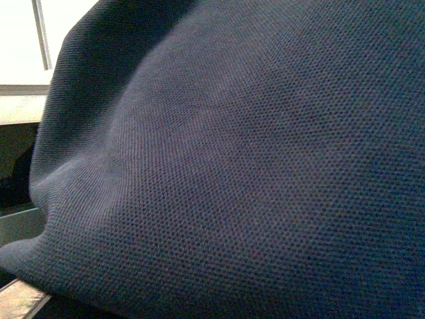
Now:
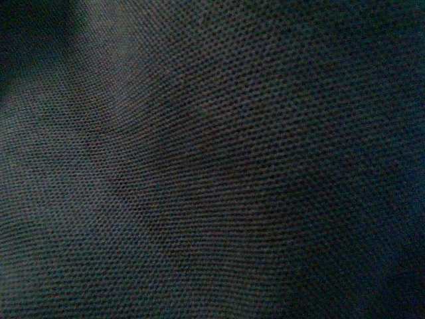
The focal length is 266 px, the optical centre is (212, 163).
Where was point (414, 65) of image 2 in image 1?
out of view
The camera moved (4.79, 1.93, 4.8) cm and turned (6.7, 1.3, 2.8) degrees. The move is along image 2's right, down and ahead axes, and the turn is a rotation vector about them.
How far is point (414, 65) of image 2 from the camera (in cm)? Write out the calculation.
Same point in image 1: out of view, so can't triangulate
Depth by eye ≈ 5.4 cm
